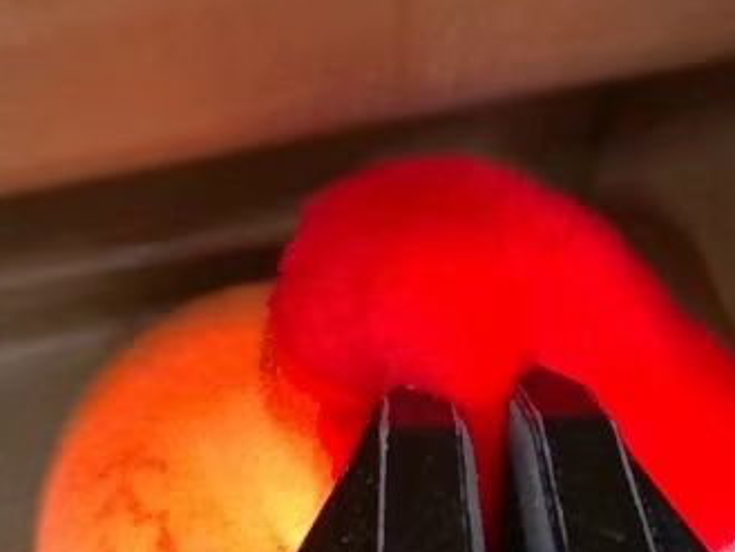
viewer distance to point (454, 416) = 84 mm
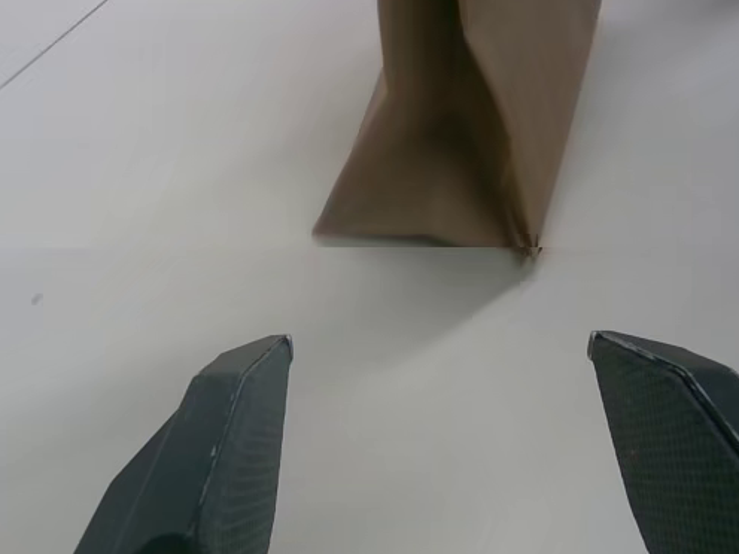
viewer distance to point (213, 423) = 67 mm
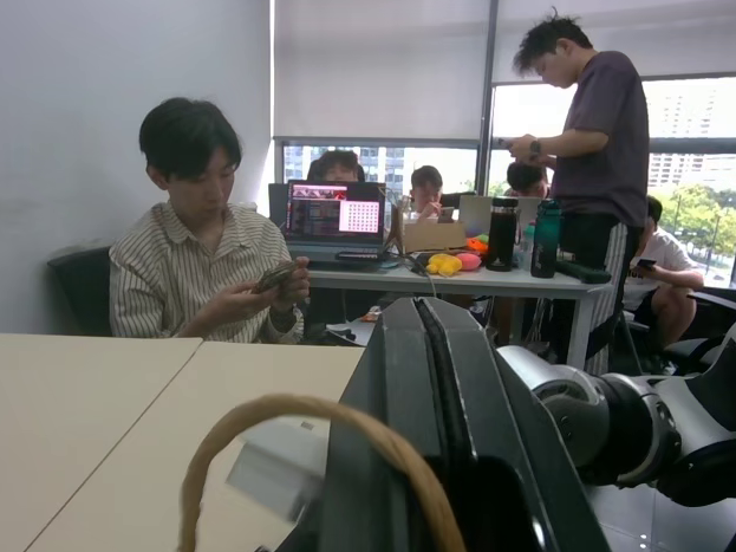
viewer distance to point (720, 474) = 277 mm
